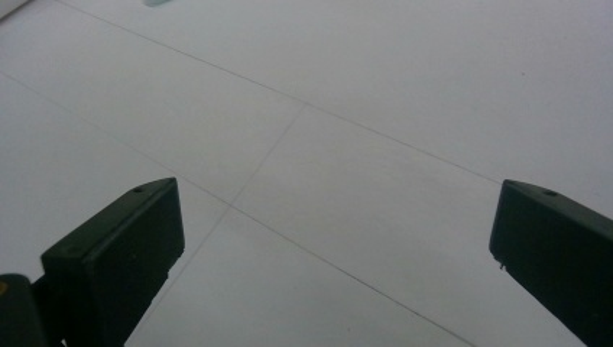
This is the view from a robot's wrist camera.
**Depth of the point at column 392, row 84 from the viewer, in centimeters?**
23.2 cm

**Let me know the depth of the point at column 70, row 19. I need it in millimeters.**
306 mm

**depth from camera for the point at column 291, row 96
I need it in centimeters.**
23.6 cm

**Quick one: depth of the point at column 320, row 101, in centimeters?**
23.1 cm

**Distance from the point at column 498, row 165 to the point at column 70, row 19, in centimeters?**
39.6 cm

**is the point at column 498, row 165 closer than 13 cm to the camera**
no

